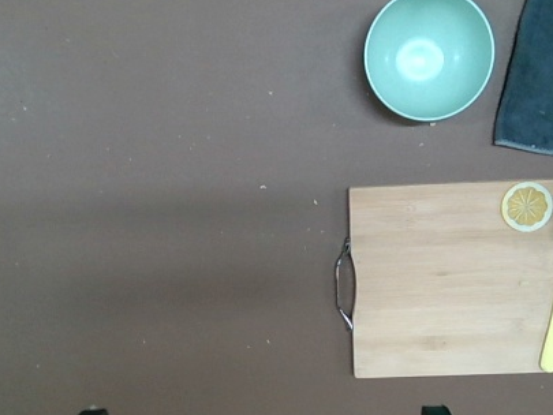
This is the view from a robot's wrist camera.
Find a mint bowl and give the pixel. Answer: (x=429, y=53)
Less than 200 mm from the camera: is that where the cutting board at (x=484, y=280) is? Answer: Nope
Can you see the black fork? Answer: Nope
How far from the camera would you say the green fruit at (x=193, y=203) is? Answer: Not found
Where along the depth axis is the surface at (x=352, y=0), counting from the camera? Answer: 583 mm
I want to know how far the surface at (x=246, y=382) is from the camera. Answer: 662 mm
